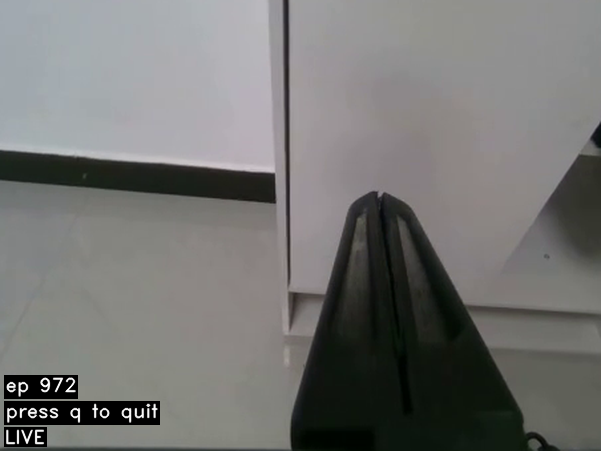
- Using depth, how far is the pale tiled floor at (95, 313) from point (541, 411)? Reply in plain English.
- From the pale tiled floor at (95, 313) to point (541, 411) it is 72cm.
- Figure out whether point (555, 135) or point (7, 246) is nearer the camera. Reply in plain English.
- For point (7, 246) versus point (555, 135), closer to the camera is point (555, 135).
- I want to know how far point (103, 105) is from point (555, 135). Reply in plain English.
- distance from point (103, 105) to point (555, 135) is roughly 66cm
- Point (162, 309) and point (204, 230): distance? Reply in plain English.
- In the real scene, point (162, 309) and point (204, 230) are separated by 15cm, point to point.
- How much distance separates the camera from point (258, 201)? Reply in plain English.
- From where the picture was taken, point (258, 201) is about 83cm away.
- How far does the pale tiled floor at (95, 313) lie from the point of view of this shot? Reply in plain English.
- The pale tiled floor at (95, 313) is at a depth of 72cm.
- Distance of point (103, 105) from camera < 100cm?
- Yes.
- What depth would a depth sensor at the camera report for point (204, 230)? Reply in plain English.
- The camera sees point (204, 230) at a depth of 80cm.
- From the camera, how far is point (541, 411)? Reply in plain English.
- From where the picture was taken, point (541, 411) is about 65cm away.
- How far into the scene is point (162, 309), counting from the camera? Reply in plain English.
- Along the camera's viewing axis, point (162, 309) is 73cm out.
